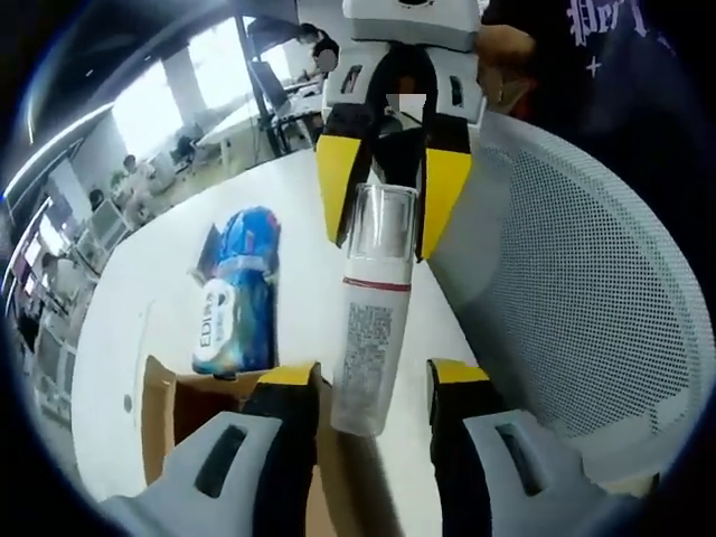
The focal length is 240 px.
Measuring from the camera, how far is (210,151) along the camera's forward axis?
3.275m

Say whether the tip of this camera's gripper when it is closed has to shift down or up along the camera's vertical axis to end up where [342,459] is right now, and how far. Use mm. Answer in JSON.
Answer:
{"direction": "down", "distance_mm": 134}

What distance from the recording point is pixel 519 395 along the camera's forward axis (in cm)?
18.3

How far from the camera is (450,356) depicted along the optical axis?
23.6 centimetres

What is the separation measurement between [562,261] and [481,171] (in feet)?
0.443

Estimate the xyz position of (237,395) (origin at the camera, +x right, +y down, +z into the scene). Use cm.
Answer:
(-14.9, 15.5, 20.7)

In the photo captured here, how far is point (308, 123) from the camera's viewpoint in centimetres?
163.8

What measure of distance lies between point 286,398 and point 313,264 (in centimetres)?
28.8

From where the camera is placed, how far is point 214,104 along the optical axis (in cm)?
299.1

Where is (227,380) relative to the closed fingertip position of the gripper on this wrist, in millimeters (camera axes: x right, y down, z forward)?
(-126, 61, 43)

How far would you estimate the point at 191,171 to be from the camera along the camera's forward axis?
3197mm

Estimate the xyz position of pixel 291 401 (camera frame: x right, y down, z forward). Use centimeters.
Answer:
(-2.8, 5.2, 7.2)

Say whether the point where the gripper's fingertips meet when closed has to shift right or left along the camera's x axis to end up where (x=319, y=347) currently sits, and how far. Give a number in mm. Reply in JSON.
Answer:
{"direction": "left", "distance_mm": 56}

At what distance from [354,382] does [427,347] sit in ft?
0.580

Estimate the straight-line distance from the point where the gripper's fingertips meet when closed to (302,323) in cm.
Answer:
18.7

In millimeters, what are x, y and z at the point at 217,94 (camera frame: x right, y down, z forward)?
(-2779, -3036, 2898)

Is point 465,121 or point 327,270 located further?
point 327,270

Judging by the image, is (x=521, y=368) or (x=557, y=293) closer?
(x=557, y=293)

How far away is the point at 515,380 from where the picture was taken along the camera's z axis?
193 mm

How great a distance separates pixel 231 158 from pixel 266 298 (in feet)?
7.914

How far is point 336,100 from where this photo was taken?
0.099m

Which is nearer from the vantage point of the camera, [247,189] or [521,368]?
[521,368]

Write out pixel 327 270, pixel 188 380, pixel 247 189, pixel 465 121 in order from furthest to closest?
pixel 247 189, pixel 327 270, pixel 188 380, pixel 465 121

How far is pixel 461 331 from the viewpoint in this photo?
0.830ft

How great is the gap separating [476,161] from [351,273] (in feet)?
0.753

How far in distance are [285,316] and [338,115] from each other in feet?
0.874

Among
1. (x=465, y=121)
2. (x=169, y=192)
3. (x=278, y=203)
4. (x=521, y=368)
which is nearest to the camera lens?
(x=465, y=121)
